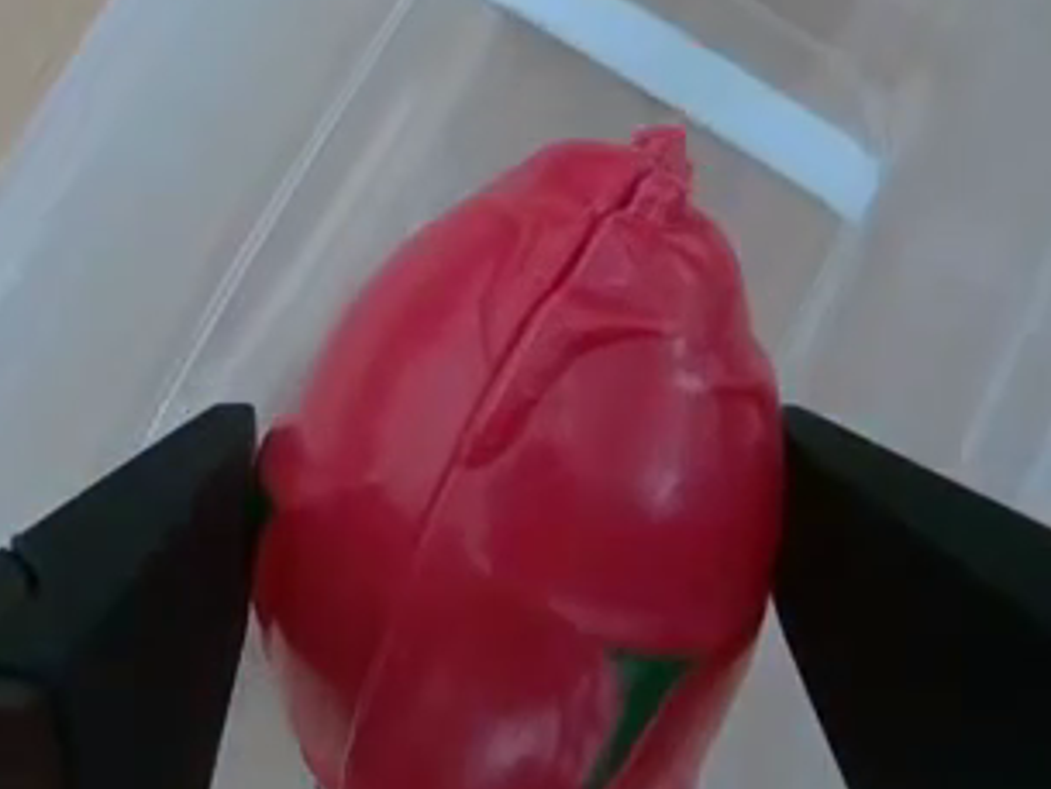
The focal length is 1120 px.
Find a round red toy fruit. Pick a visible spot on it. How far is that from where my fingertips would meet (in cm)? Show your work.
Where the fingertips would meet: pixel (523, 466), depth ≈ 11.0 cm
Round red toy fruit: pixel (522, 546), depth ≈ 8.4 cm
Ahead = object depth - fingertip depth = 8.4 - 11.0 = -2.6 cm
Right of the fingertips ≈ -0.2 cm
Down from the fingertips ≈ 0.2 cm
Total distance = √(ahead² + right² + down²) = √((-2.6)² + (-0.2)² + 0.2²) = 2.6 cm
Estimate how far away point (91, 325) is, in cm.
16.7
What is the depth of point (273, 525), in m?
0.095
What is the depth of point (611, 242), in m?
0.093
